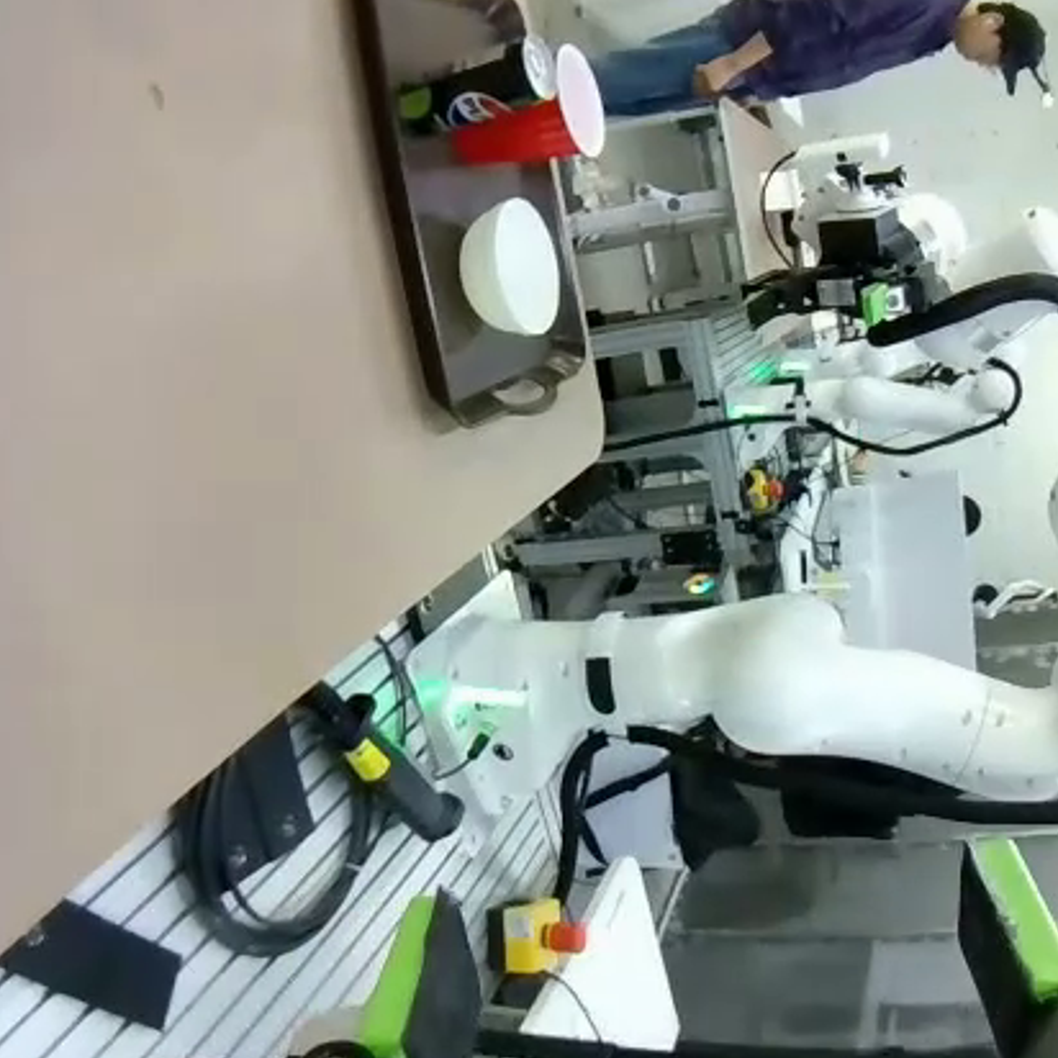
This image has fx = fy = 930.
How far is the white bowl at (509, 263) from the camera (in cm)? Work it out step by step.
True span: about 11.1 cm
Edges: (509, 201), (509, 332)
Span in the image = 332 - 201 = 131 px
Depth = focal length * true span / span in the image = 930 * 11.1 / 131 = 78.8 cm
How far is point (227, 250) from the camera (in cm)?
48.9
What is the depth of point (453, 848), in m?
0.907
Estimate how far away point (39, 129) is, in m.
0.355
